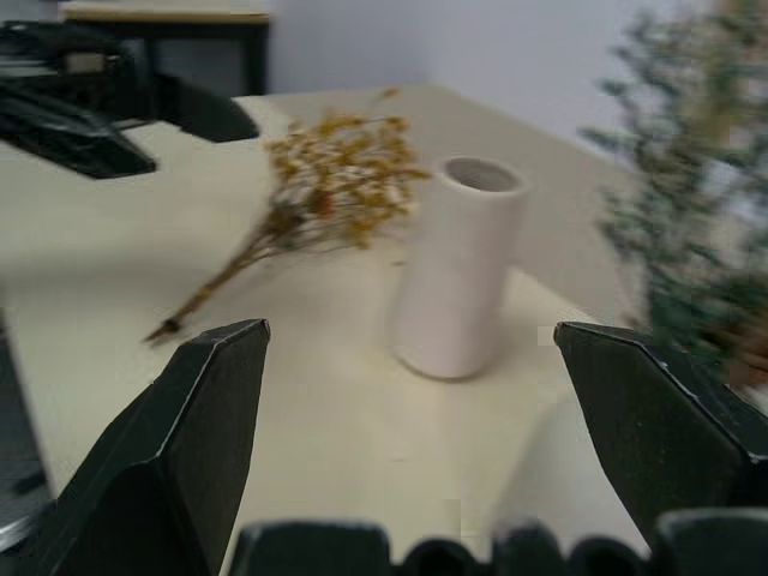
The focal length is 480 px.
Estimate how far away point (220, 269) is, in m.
0.40
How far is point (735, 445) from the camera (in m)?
0.06
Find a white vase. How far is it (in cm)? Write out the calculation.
Pixel: (444, 330)
Opposite edges: (434, 376), (481, 160)
Size in the image = √((481 − 434)² + (376 − 160)²) = 221 px
Actual size ≈ 14.8 cm
Distance from the camera = focal length × actual size / size in the image = 480 × 14.8 / 221 = 32.1 cm
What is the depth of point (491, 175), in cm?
29.7
